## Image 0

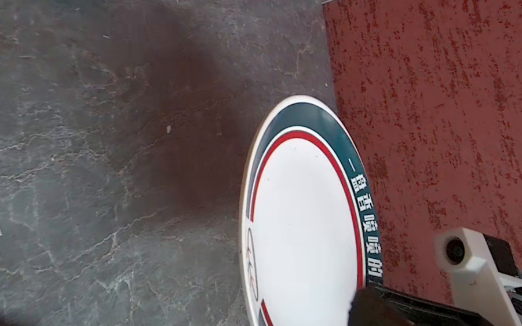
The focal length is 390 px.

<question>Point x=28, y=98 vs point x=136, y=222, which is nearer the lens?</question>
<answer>Point x=28, y=98</answer>
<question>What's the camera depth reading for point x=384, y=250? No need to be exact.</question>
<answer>Roughly 80 cm</answer>
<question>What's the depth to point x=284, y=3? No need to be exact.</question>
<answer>Roughly 61 cm</answer>
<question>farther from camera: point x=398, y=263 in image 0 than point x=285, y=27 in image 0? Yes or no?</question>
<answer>Yes</answer>
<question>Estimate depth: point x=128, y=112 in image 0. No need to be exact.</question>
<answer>Roughly 31 cm</answer>
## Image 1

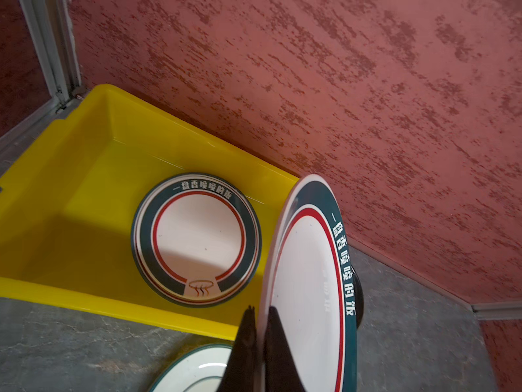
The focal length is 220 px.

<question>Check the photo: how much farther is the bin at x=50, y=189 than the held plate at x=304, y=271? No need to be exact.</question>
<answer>Roughly 8 cm</answer>
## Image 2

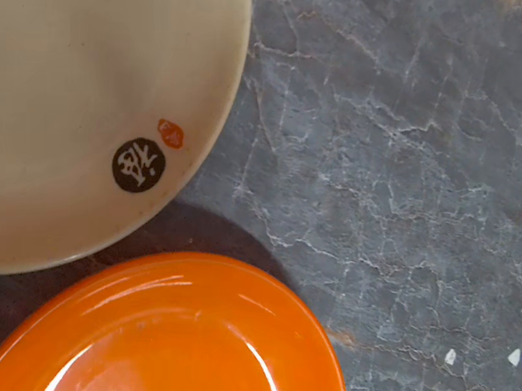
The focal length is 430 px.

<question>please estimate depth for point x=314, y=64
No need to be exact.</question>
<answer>Roughly 18 cm</answer>
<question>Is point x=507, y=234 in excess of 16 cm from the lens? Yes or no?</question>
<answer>Yes</answer>
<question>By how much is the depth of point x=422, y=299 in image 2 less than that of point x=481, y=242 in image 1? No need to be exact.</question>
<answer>23 cm</answer>
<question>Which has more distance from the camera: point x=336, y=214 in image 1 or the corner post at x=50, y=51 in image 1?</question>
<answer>The corner post at x=50, y=51 in image 1</answer>
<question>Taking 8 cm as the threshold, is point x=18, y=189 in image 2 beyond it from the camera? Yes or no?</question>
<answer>Yes</answer>
